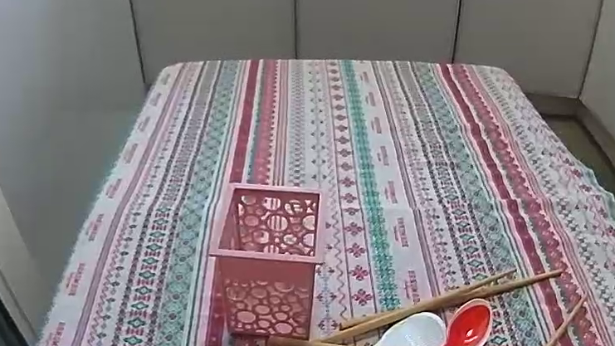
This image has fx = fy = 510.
Relative to the camera, the white spoon at (421,334) sits at a depth of 400 millimeters.
Relative to the camera, the pink lattice basket sits at a depth of 346 millimeters.
The actual length of the pink lattice basket is close to 120 millimeters.
Width-wise, the pink lattice basket comes in at 71 millimeters.
Seen from the camera, the wooden chopstick at (292,345) lies at a depth of 392 millimeters.
